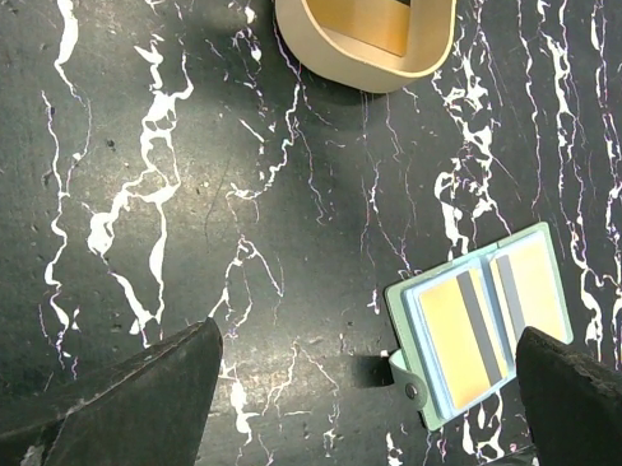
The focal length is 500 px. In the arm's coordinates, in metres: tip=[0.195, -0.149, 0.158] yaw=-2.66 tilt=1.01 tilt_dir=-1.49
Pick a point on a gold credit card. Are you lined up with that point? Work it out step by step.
Gold credit card: at (357, 0)
Spot straight below the gripper: (229, 311)
Offset right in the picture ~ 0.074 m
Offset up in the picture ~ 0.193 m
Picture right, in the arm's axes = (cos(yaw), sin(yaw)) = (cos(-2.66), sin(-2.66)) = (-0.886, -0.463)
Picture up, in the arm's axes = (-sin(yaw), cos(yaw)) = (0.463, -0.886)
Move = offset right * picture right + offset up * picture up = 0.074 * (-0.886, -0.463) + 0.193 * (0.463, -0.886) = (0.024, -0.205) m
Goal = tip + move = (0.195, -0.149) + (0.024, -0.205) = (0.219, -0.354) m
Distance to move = sqrt(0.024**2 + (-0.205)**2) = 0.206 m
Lined up (within 0.02 m)? 0.206 >= 0.02, so no
